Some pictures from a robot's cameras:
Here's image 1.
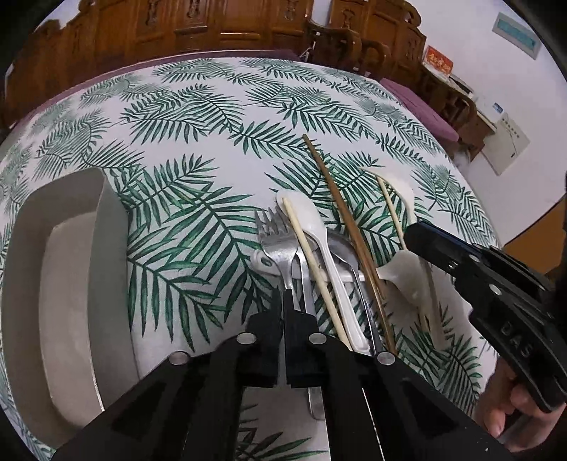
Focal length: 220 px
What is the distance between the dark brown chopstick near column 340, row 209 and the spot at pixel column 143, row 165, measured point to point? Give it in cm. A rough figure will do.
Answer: 21
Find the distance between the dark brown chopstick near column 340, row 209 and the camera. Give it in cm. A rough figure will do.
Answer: 20
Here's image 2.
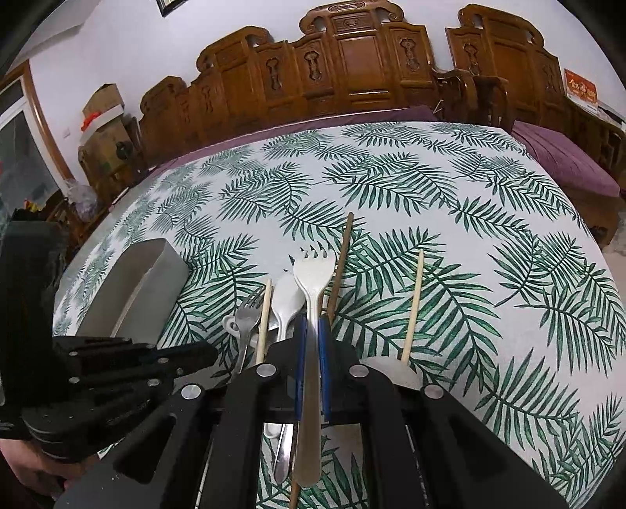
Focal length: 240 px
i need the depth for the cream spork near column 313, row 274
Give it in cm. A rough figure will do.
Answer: 14
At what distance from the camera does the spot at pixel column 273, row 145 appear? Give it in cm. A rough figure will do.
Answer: 55
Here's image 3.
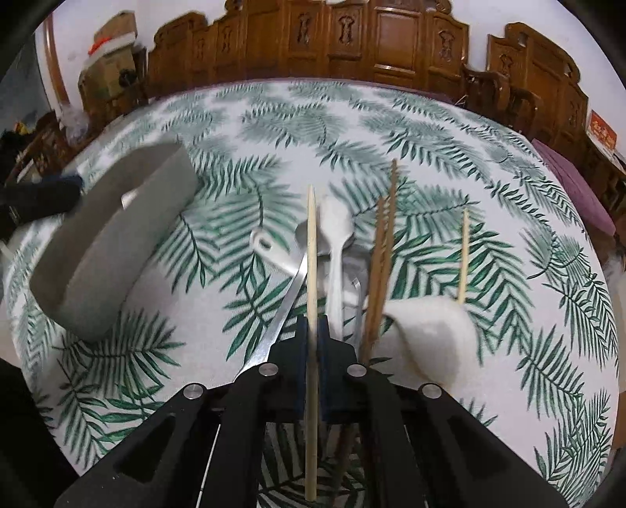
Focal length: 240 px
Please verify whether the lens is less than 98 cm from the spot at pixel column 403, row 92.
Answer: yes
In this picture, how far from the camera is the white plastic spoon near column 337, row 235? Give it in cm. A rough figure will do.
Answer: 16
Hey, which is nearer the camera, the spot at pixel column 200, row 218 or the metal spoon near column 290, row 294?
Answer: metal spoon near column 290, row 294
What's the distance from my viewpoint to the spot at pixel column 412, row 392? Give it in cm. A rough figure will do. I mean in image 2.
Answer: 7
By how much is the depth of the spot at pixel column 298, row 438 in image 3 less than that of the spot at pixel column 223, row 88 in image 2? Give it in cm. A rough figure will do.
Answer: 99
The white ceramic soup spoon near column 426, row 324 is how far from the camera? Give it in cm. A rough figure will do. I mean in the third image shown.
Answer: 12
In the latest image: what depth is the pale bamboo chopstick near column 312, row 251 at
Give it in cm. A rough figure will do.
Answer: 15
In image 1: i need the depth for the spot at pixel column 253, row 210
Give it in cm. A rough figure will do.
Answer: 19
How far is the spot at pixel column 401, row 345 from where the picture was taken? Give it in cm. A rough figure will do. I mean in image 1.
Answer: 15
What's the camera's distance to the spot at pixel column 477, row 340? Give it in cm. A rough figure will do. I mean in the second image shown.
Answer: 15
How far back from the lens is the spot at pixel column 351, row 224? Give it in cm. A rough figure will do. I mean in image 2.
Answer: 27
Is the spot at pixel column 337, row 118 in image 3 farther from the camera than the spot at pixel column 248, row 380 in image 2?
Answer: yes
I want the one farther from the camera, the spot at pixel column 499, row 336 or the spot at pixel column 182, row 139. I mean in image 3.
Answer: spot at pixel column 182, row 139
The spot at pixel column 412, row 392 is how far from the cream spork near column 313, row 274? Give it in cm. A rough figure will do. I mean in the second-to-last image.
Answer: 8
